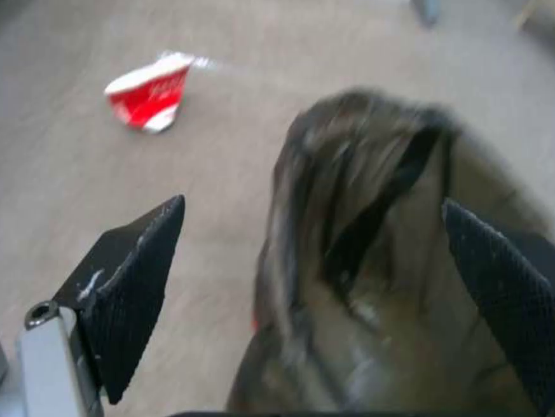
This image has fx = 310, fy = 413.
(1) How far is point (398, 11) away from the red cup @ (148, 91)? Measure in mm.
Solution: 893 mm
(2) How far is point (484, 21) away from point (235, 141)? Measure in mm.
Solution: 1100 mm
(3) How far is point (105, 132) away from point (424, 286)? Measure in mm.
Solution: 550 mm
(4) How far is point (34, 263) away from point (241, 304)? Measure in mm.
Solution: 284 mm
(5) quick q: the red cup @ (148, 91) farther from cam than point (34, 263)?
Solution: yes
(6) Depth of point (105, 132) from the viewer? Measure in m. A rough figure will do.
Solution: 0.56 m
